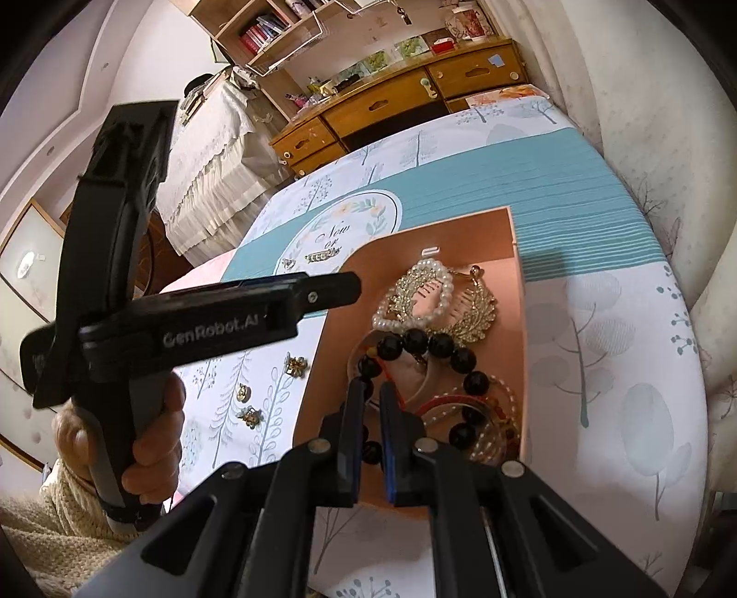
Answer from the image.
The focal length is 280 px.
Camera-wise, the surface at (157, 221) or the surface at (284, 474), which is closer?
A) the surface at (157, 221)
B) the surface at (284, 474)
B
ok so the surface at (425, 157) and the surface at (275, 112), which one is further away from the camera in this shot
A) the surface at (425, 157)
B) the surface at (275, 112)
B
What's the camera depth reading for the surface at (397, 490)?
A) 0.8 in
B) 1.4 in
C) 2.7 in
D) 4.9 in
C
Can you estimate how far the surface at (275, 112) is from the surface at (199, 304)?
A) 144.6 in
B) 683.2 in
C) 66.5 in
D) 314.3 in
C
how far is the surface at (397, 490) from the surface at (284, 474) in real life
A) 2.0 in
B) 1.2 in
B
Judging from the image, how far is the surface at (217, 293) from the surface at (425, 157)?
A) 68.6 in
B) 24.4 in
C) 14.5 in
D) 40.9 in
C
Estimate how far from the lens the surface at (199, 304) is.
A) 3.0 in
B) 1.4 in
A
